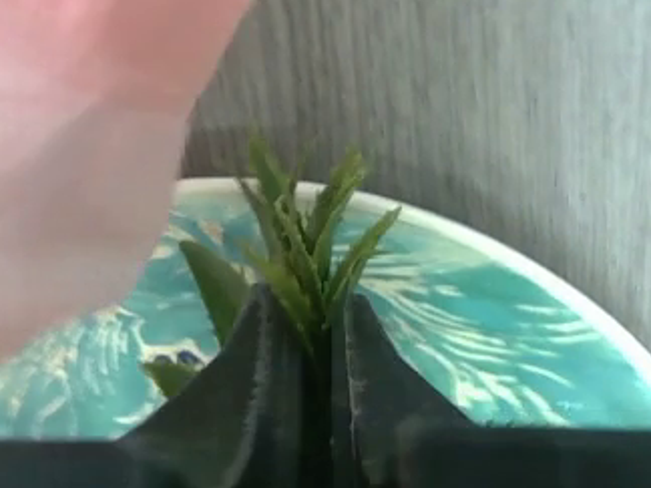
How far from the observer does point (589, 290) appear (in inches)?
7.56

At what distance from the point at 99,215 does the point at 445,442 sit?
6.70 inches

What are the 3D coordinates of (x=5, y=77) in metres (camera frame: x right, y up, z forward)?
(-0.076, 0.039, 0.184)

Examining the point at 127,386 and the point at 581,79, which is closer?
the point at 581,79

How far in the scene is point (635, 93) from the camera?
0.548ft

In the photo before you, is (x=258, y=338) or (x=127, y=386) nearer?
(x=258, y=338)

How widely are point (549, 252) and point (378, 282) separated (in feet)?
0.139

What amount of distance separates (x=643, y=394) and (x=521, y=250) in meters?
0.042

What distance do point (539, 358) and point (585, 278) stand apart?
2.3 centimetres

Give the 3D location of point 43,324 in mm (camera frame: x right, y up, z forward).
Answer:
(-74, -21, 208)

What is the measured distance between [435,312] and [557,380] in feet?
0.108

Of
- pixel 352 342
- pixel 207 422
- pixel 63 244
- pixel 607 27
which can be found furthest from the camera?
pixel 63 244

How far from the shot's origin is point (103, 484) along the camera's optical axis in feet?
0.109

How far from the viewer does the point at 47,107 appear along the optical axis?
187mm

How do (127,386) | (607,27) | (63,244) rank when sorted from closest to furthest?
1. (607,27)
2. (63,244)
3. (127,386)

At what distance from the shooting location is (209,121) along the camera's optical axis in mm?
191

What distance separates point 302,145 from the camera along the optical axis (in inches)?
7.43

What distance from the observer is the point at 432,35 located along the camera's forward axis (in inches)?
6.68

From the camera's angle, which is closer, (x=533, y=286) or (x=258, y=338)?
(x=258, y=338)

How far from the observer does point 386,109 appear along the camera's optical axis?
0.180 meters

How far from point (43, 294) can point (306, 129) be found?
0.080m

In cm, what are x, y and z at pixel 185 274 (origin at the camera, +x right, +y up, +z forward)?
(-3.4, -0.7, 19.6)

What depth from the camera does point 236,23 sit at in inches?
6.98
